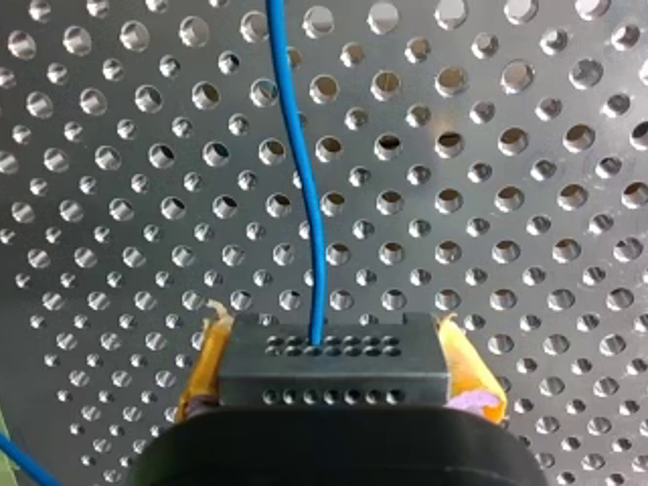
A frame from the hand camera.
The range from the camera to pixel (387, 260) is 22.7 cm.
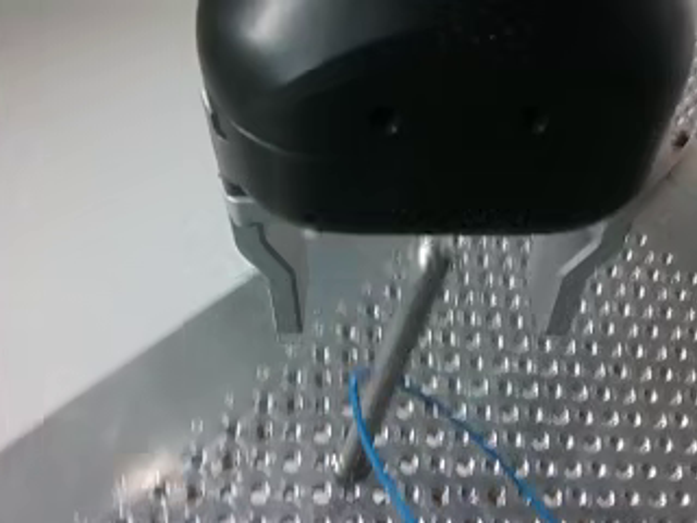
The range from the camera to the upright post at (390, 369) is 23.6 cm.
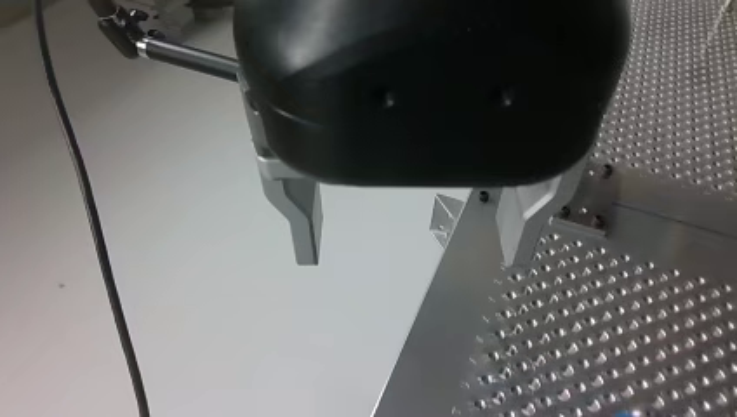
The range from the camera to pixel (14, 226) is 132.8 cm.
